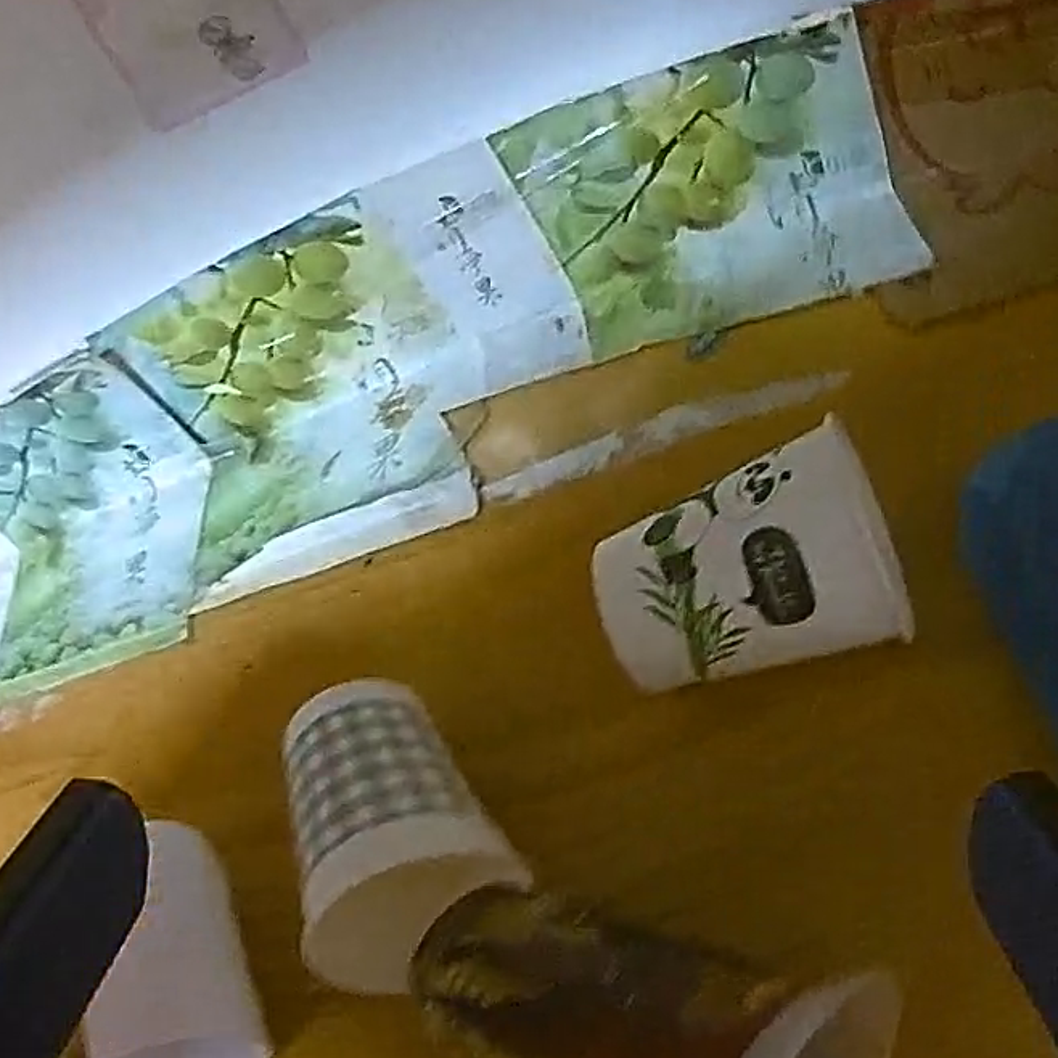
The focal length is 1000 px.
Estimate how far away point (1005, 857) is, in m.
0.100
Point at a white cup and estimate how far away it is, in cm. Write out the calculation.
Position in the image: (774, 563)
Opposite edges: (601, 617), (885, 522)
Size in the image = √((885 − 601)² + (617 − 522)²) = 299 px
Physical size ≈ 9.1 cm
Depth = focal length × physical size ÷ size in the image = 1000 × 9.1 ÷ 299 = 30.4 cm
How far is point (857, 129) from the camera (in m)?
0.393
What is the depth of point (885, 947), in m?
0.251
